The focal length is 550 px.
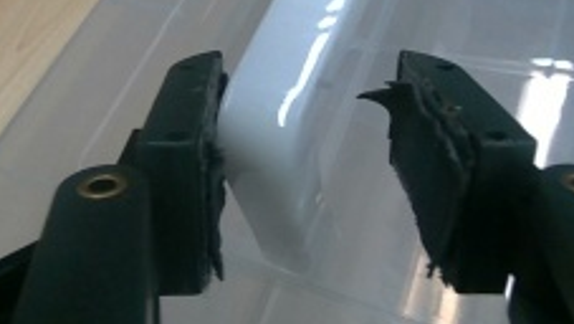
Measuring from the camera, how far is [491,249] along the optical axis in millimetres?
85

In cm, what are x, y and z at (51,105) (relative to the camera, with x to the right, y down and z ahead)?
(-14.9, -3.6, 34.2)

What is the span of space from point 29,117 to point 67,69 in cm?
4.0

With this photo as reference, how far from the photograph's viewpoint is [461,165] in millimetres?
82

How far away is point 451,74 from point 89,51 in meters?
0.310

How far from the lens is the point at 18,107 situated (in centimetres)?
33.9

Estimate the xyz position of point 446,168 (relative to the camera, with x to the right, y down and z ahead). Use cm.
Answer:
(2.5, 0.1, 8.7)

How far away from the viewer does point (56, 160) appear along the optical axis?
12.99 inches

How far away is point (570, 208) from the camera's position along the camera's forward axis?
2.80 inches

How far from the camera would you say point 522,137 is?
0.260 feet

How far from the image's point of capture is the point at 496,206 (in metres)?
0.082

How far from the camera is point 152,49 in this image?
1.197 ft

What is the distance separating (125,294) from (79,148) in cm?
29.9

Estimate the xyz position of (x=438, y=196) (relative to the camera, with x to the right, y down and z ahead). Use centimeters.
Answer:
(2.4, 0.5, 9.0)

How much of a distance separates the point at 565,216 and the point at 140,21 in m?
0.348

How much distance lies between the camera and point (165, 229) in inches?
3.29
